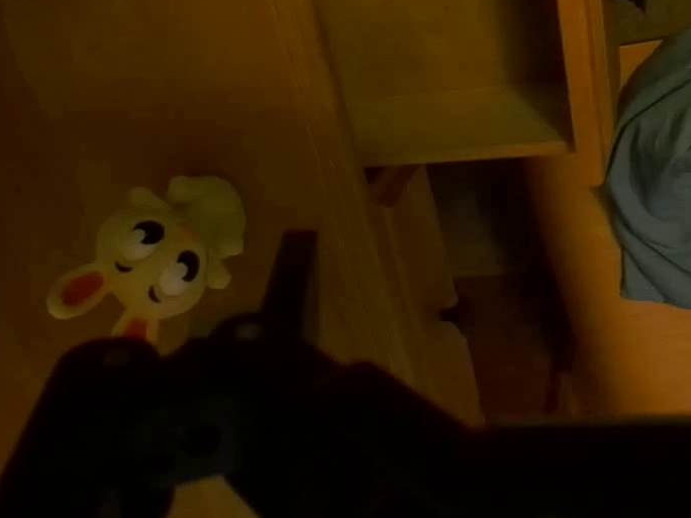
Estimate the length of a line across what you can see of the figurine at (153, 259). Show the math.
True size: about 6.0 cm
Edge pixels: (105, 220), (201, 298)
Size in the image = sqrt((201 - 105)^2 + (298 - 220)^2) = 124 px
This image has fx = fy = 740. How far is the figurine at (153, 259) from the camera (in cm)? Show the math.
Distance from the camera = focal length * true size / size in the image = 740 * 6.0 / 124 = 35.8 cm
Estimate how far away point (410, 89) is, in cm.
53.5
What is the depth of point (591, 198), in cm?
73.4
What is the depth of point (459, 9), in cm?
50.2
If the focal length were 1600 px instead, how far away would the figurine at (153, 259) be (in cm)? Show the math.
Distance from the camera = focal length * true size / size in the image = 1600 * 6.0 / 124 = 77.4 cm
